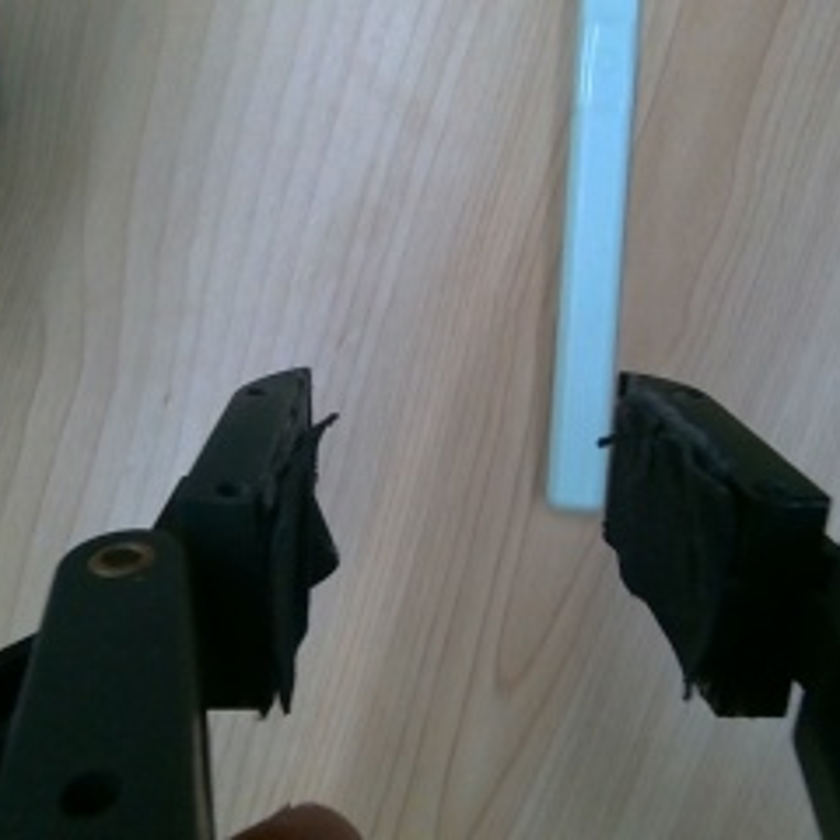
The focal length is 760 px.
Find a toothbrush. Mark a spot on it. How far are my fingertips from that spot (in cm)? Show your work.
Where the fingertips would meet: pixel (457, 463), depth: about 11.2 cm
Toothbrush: pixel (593, 246), depth: about 16.2 cm
Forward = object depth - fingertip depth = 16.2 - 11.2 = 5.0 cm
Right of the fingertips: about 3.4 cm
Down from the fingertips: about -4.3 cm
Total distance = sqrt(forward^2 + right^2 + down^2) = sqrt(5.0^2 + 3.4^2 + (-4.3)^2) = 7.4 cm
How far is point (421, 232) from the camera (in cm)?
17.0
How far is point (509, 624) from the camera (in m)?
0.173
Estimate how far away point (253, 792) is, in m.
0.183
